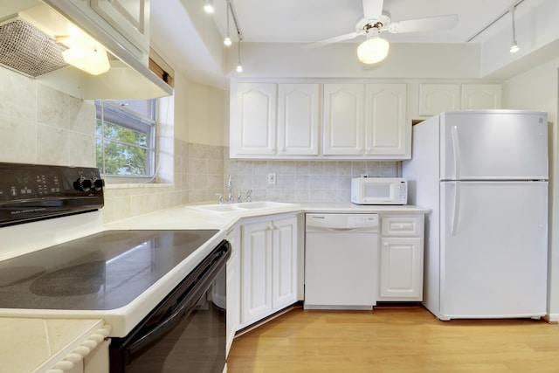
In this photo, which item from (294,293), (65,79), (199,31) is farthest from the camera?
(294,293)

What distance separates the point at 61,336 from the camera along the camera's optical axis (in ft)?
1.16

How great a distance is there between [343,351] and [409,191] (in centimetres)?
161

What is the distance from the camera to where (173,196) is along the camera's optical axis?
2.04 m

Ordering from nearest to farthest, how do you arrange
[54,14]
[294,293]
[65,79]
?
[54,14] < [65,79] < [294,293]

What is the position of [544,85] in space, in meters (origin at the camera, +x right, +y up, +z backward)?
(2.24, 0.86, -2.01)

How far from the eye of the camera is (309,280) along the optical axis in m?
2.06

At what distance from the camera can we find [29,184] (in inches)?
31.8

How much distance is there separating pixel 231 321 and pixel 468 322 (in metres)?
1.92

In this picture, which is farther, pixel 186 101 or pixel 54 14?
pixel 186 101

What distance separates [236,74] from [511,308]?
311cm

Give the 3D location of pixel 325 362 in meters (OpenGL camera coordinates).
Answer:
(0.29, -1.11, -1.49)

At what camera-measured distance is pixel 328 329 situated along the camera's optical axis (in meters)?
1.81

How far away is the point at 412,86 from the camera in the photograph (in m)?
2.35

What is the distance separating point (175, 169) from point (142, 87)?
113 centimetres

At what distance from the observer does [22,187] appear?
2.56 ft

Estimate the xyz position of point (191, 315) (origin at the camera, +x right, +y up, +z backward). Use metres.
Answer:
(-0.27, -0.40, -0.73)

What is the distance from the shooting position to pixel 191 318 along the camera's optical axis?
0.73m

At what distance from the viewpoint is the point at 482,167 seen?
187cm

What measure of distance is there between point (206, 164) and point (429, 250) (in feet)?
7.50

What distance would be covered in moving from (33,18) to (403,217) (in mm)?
2386

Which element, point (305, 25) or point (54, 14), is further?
point (305, 25)

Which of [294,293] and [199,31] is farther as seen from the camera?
[294,293]
